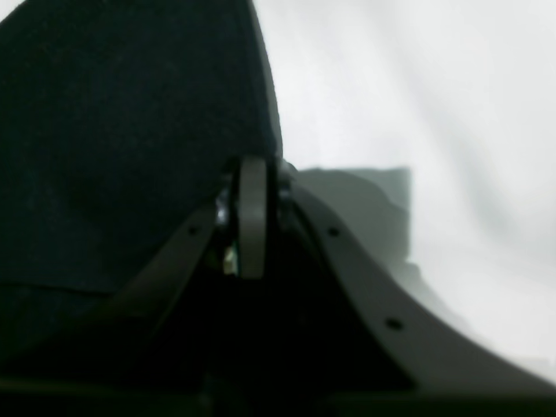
How far is the point at (x=297, y=84) away from the point at (x=458, y=350) in cm? Number only.
=> 13.7
How far from the camera would you say the point at (x=458, y=350) is in cm? Number only.
=> 5.3
How far away does the point at (x=354, y=277) sit from the point where this was shot in cm? Number only.
=> 6.9
Which is closer: the point at (x=384, y=310), the point at (x=297, y=84)?
=> point at (x=384, y=310)
The point at (x=282, y=75) or the point at (x=357, y=266): which one is nearer the camera?
=> point at (x=357, y=266)
depth from camera for the point at (x=161, y=298)
[cm] Number only.
=> 6.2
